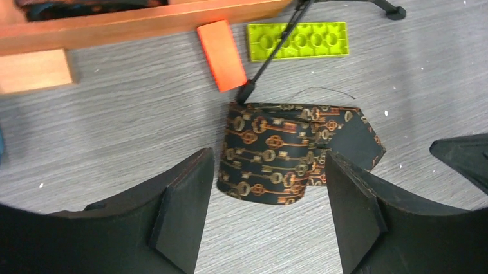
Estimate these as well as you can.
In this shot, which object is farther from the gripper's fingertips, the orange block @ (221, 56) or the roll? orange block
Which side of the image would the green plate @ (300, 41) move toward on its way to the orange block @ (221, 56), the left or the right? left
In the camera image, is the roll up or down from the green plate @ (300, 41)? down
